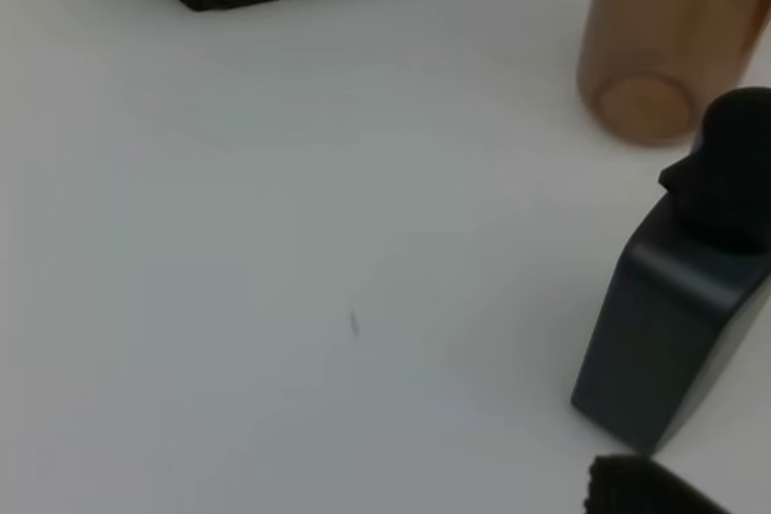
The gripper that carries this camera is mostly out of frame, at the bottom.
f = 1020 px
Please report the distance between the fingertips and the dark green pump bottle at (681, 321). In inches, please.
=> 7.8
